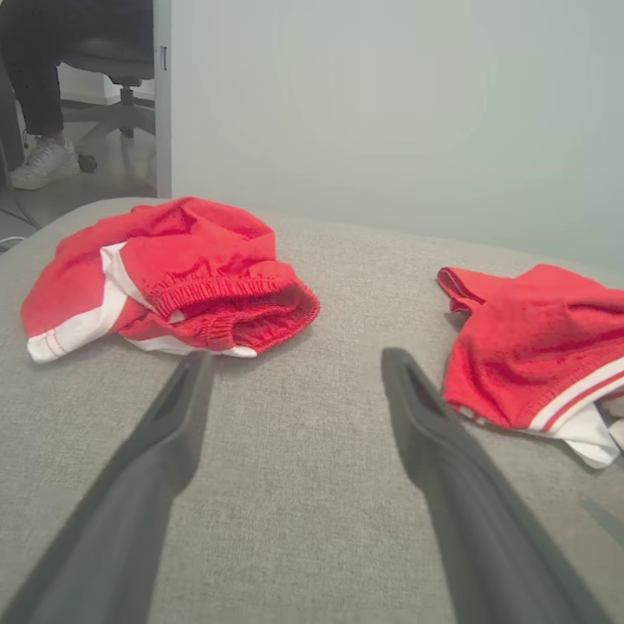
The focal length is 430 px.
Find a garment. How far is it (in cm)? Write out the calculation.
Location: (167, 278)
Opposite edges: (36, 281), (294, 275)
Apparent size = sqrt((294 - 36)**2 + (281 - 275)**2) = 258 px
Real size ~ 17.7 cm
Depth = focal length * real size / apparent size = 430 * 17.7 / 258 = 29.5 cm
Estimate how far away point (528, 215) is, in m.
0.805
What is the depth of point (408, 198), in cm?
80.5
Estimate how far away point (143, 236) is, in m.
0.325
